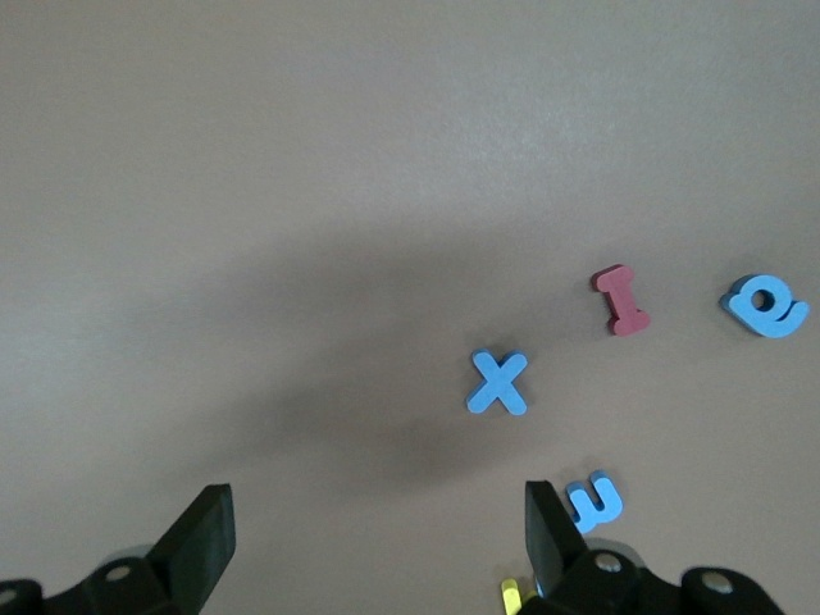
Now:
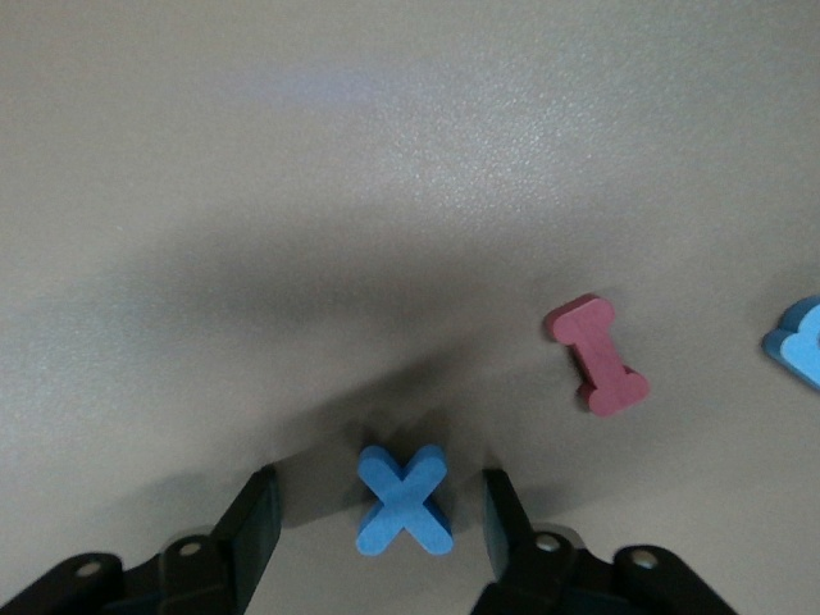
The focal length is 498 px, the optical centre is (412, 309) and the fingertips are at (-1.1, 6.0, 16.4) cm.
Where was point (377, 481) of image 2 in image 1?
[485, 366]
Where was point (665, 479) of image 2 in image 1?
[657, 380]
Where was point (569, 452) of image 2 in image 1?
[600, 358]
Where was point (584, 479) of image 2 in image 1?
[608, 376]
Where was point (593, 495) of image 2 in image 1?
[614, 387]
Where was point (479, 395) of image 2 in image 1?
[548, 321]
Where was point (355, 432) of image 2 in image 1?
[471, 338]
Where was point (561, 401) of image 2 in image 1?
[598, 326]
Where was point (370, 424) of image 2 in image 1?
[481, 334]
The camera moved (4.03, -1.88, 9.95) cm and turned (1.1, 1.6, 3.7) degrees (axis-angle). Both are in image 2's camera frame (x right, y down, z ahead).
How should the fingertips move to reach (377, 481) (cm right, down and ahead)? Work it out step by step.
Match in image 1: (485, 366)
Lens distortion: small
Corrected for the turn = (485, 366) rotated by (-1.1, -1.6, -3.7) degrees = (475, 371)
Shift in y = 371 - 481 = -110 px
Pixels from centre = 371 - 309 = 62 px
Depth = (focal length * move down - pixels from centre * move ahead) / shift = (498 * (-1.88) - 62 * 9.95) / (-110) = (-936.24 - 616.9) / (-110) = -1553.14 / (-110) = 14.1 cm
Right of the camera = (x - centre x) * depth / focal length = (377 - 412) * 14.1 / 498 = -1.0 cm
Down from the camera = (y - centre y) * depth / focal length = (481 - 309) * 14.1 / 498 = 4.9 cm
Offset = (right, down, depth) - fingertips = (-1.0, 4.9, 14.1) - (-1.1, 6.0, 16.4) = (0.1, -1.1, -2.3) cm
Between the fingers? maybe
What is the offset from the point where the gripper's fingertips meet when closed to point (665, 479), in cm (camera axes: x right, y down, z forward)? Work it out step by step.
Match in image 1: (657, 380)
Lens distortion: small
Corrected for the turn = (657, 380) rotated by (-1.1, -1.6, -3.7) degrees = (645, 373)
Shift in y = 373 - 479 = -106 px
Pixels from centre = 373 - 309 = 64 px
Depth = (focal length * move down - pixels from centre * move ahead) / shift = (498 * (-1.88) - 64 * 9.95) / (-106) = (-936.24 - 636.8) / (-106) = -1573.04 / (-106) = 14.8 cm
Right of the camera = (x - centre x) * depth / focal length = (665 - 412) * 14.8 / 498 = 7.5 cm
Down from the camera = (y - centre y) * depth / focal length = (479 - 309) * 14.8 / 498 = 5.1 cm
Offset = (right, down, depth) - fingertips = (7.5, 5.1, 14.8) - (-1.1, 6.0, 16.4) = (8.6, -0.9, -1.6) cm
Between the fingers? no
